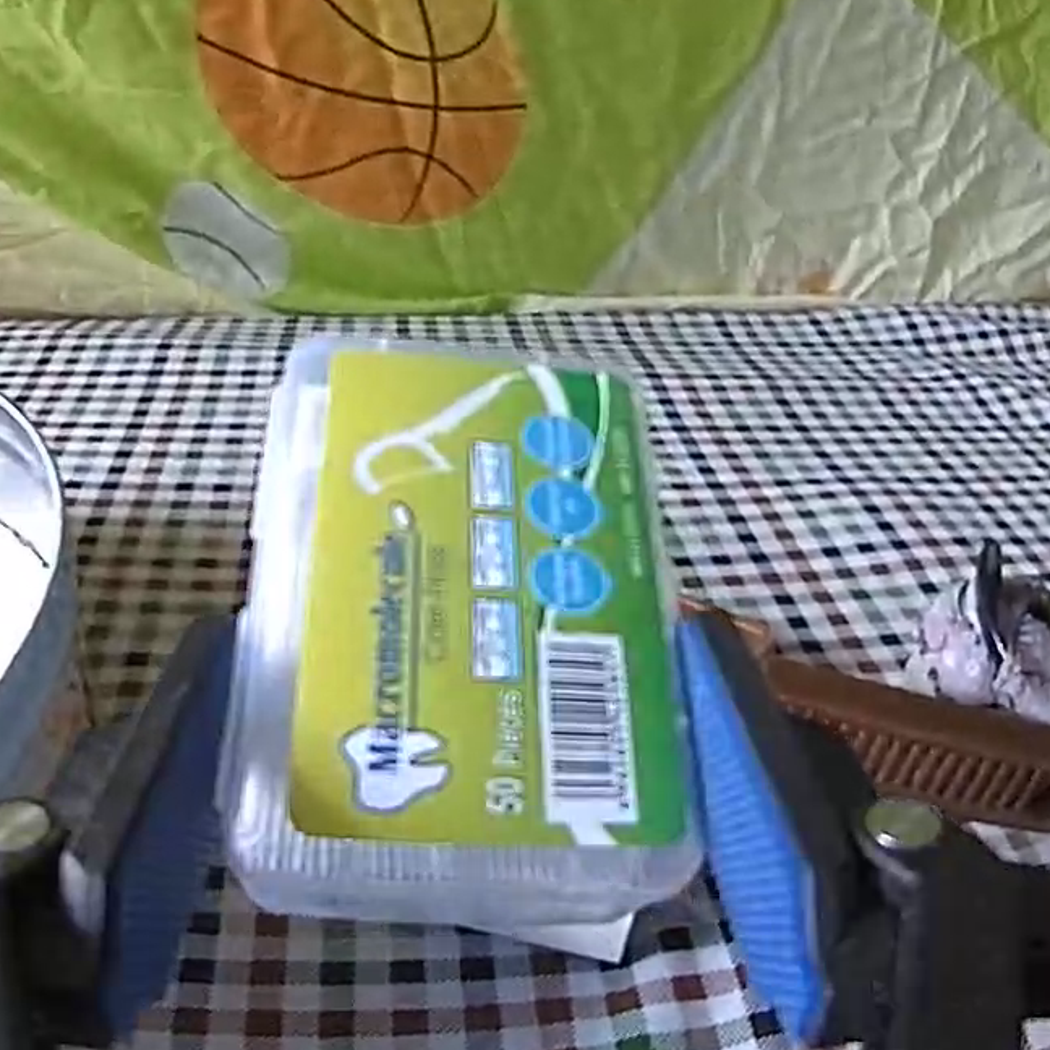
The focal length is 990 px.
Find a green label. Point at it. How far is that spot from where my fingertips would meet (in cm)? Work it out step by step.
Where the fingertips would meet: pixel (455, 642), depth ≈ 13.1 cm
Green label: pixel (490, 668), depth ≈ 10.7 cm
Forward = object depth − fingertip depth = 10.7 − 13.1 = -2.4 cm
Right of the fingertips ≈ 0.4 cm
Down from the fingertips ≈ -0.3 cm
Total distance = √(forward² + right² + down²) = √((-2.4)² + 0.4² + (-0.3)²) = 2.5 cm
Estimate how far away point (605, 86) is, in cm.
46.2
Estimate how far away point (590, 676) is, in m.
0.108
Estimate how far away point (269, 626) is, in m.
0.108
